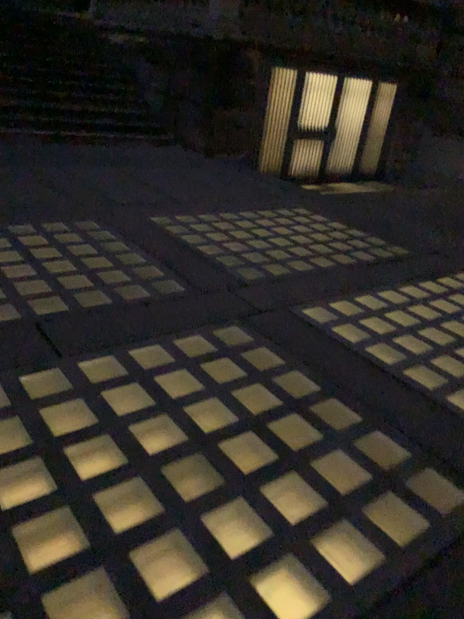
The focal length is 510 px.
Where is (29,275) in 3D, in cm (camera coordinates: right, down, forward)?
(-130, -17, 330)

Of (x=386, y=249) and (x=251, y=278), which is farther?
(x=386, y=249)

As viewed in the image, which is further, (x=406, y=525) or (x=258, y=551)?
(x=406, y=525)

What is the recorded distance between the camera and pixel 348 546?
1.71 meters

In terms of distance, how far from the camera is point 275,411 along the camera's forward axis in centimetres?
235

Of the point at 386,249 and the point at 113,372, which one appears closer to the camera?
the point at 113,372

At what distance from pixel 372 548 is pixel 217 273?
2.36 metres

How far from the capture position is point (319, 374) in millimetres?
2682

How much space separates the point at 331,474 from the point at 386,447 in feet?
1.13

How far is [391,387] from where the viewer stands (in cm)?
267

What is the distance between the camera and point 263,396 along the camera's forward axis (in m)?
2.44

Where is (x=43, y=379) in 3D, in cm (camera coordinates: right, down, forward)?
(-85, 35, 231)

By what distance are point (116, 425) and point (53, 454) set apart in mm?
278

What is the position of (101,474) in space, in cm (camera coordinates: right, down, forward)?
(-47, 62, 186)

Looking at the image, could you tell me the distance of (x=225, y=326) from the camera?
9.91ft

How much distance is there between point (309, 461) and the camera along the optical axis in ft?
6.77

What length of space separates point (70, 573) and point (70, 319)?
5.19ft

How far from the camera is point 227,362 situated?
8.75 ft

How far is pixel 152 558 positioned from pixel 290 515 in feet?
1.68

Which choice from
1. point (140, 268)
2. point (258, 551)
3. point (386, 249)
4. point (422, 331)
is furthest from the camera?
point (386, 249)

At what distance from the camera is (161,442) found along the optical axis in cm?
205

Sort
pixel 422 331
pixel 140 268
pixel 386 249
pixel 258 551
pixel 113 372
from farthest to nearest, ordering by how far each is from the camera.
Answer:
pixel 386 249 → pixel 140 268 → pixel 422 331 → pixel 113 372 → pixel 258 551

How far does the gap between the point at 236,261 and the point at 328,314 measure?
99cm
